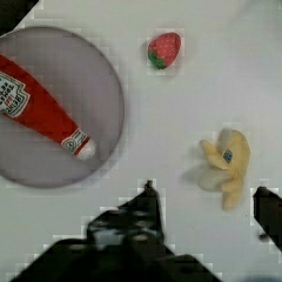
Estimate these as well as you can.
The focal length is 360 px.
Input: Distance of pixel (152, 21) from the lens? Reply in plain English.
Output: About 55.2 centimetres from the camera.
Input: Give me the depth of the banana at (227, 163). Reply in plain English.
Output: Depth: 54.9 centimetres.
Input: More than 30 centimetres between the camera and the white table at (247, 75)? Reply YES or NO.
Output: YES
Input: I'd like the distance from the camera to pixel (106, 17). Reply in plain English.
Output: The depth is 55.1 centimetres.
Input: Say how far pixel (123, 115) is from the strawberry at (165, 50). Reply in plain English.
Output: approx 11.5 centimetres
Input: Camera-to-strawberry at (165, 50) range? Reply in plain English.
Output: The strawberry at (165, 50) sits about 53.1 centimetres away.
